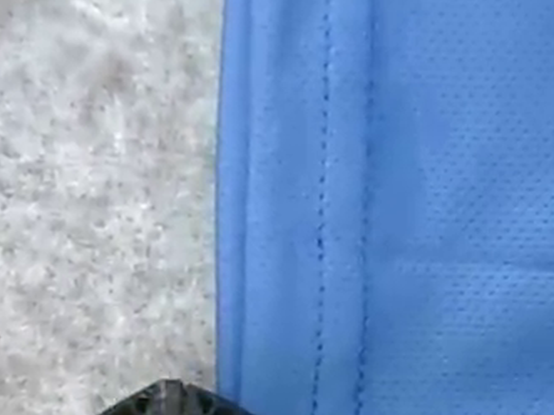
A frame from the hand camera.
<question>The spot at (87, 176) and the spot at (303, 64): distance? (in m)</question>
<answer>About 0.039 m</answer>
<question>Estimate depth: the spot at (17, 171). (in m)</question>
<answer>About 0.125 m</answer>
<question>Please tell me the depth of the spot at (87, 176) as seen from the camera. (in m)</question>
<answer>About 0.125 m</answer>
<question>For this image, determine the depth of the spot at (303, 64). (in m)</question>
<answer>About 0.124 m</answer>
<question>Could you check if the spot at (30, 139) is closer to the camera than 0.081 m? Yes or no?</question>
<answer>No</answer>
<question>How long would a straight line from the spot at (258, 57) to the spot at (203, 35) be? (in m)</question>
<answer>About 0.010 m</answer>
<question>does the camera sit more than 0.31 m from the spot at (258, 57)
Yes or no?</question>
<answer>No</answer>
